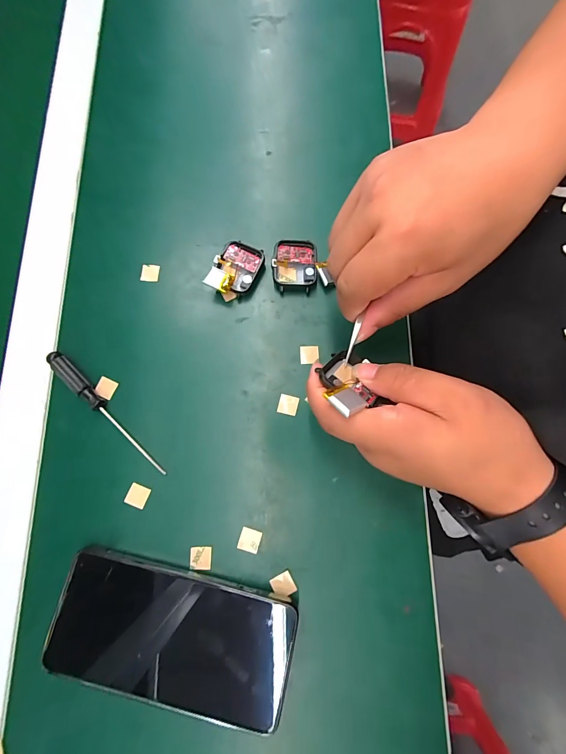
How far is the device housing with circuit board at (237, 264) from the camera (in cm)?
28.7
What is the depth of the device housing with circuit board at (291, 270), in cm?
29.1
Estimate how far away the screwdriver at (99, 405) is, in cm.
26.2
